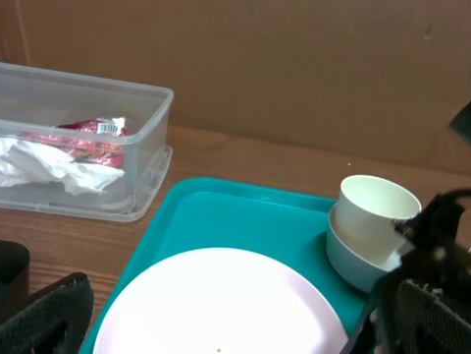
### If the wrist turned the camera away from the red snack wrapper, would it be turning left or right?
right

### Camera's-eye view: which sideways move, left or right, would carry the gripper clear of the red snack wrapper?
right

